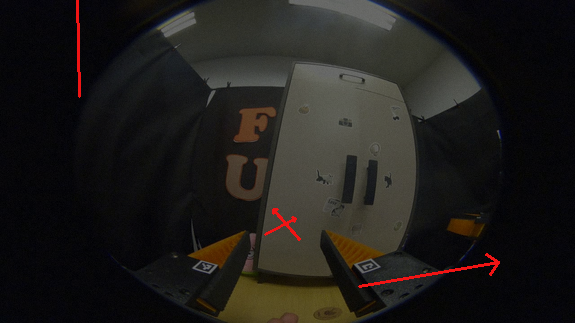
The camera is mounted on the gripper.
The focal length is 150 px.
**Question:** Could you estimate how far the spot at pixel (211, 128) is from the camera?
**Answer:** 96.1 centimeters.

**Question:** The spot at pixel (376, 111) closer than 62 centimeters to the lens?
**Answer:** Yep.

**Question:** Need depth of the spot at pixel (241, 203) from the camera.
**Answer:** 91.3 centimeters.

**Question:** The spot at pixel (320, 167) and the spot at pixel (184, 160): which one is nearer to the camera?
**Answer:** The spot at pixel (320, 167).

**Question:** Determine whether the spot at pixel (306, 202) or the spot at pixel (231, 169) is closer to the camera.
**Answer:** The spot at pixel (306, 202).

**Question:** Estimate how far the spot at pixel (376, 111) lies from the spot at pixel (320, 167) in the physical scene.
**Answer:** 33.8 centimeters.

